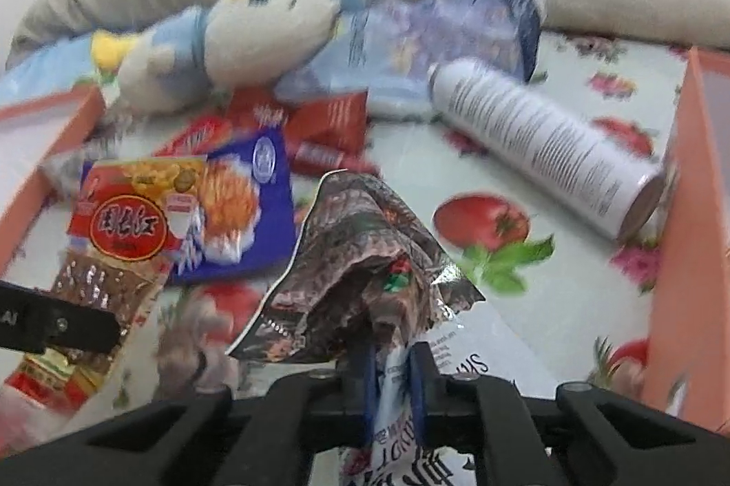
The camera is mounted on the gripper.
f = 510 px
Let me know whether the can exceeds 8.1 cm in width. Answer: nope
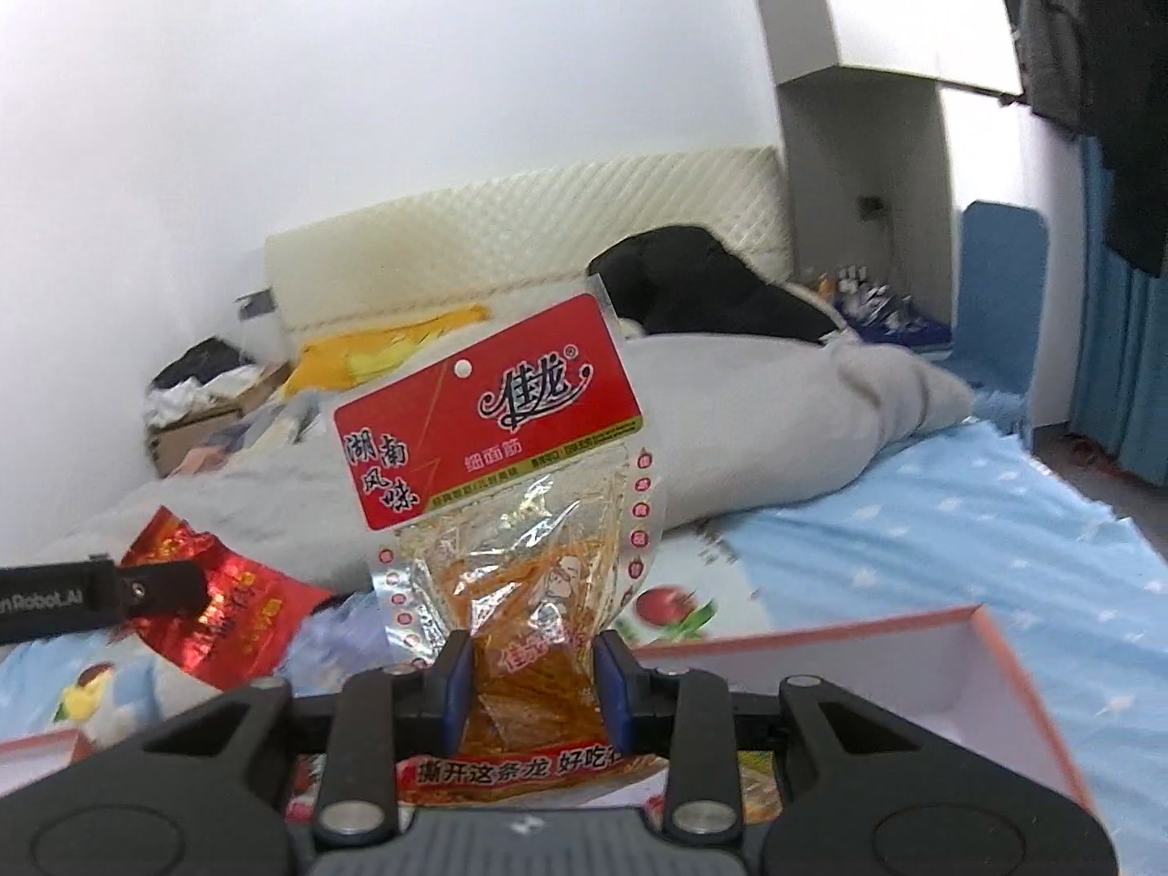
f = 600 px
Let me know whether the red label at pixel x=541, y=393 exceeds 2 cm in width. Answer: yep
